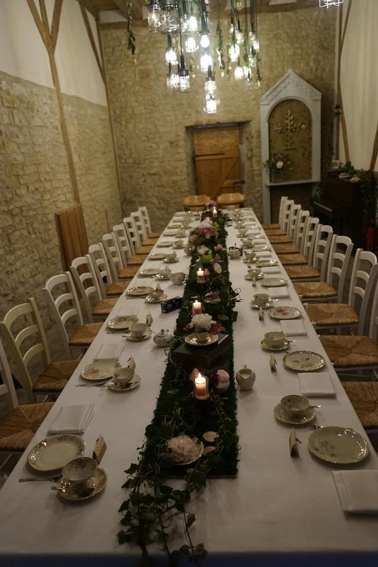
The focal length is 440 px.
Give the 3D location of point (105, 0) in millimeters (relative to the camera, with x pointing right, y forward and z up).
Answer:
(-1580, 8328, 5348)

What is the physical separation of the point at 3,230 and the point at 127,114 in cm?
598

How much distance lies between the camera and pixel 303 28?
9047 mm

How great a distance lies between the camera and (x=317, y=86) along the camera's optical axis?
930 cm

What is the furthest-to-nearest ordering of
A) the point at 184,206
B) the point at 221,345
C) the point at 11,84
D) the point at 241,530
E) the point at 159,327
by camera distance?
the point at 184,206 > the point at 11,84 > the point at 159,327 > the point at 221,345 > the point at 241,530

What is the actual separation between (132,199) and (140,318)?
24.0 feet

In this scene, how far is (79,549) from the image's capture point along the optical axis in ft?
4.53

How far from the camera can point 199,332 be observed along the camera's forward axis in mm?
2254

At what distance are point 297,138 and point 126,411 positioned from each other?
28.1 ft

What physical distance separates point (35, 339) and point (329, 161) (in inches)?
294

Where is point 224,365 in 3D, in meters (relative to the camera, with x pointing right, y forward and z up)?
(0.18, 2.23, -0.41)

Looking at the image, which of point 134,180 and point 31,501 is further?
point 134,180

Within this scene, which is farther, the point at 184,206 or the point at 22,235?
the point at 184,206

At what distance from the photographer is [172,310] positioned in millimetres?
3246

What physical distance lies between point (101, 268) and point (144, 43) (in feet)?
16.0

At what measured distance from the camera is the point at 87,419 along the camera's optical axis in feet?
6.63

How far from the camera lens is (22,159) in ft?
16.5

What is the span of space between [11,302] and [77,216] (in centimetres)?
242

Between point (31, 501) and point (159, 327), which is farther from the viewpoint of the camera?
point (159, 327)

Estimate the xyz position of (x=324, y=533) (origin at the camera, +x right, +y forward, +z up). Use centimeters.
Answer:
(42, 136, -77)

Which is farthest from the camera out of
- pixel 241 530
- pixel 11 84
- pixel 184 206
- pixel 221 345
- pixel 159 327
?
pixel 184 206

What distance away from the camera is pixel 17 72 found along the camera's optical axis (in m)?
5.05

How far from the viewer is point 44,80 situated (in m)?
5.88
